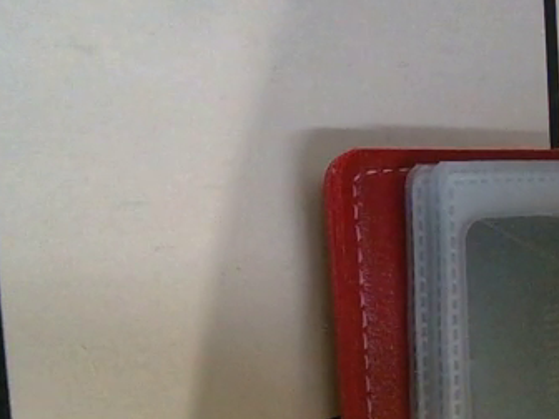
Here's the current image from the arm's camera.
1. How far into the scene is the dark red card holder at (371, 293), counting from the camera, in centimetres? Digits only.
9.0
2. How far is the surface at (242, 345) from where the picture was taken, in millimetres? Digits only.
87
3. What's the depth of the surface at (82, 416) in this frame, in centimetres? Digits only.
7.6
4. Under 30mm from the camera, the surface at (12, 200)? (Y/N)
N.
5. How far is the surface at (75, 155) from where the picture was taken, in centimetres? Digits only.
7.9
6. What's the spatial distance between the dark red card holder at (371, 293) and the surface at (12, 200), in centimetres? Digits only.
4.5
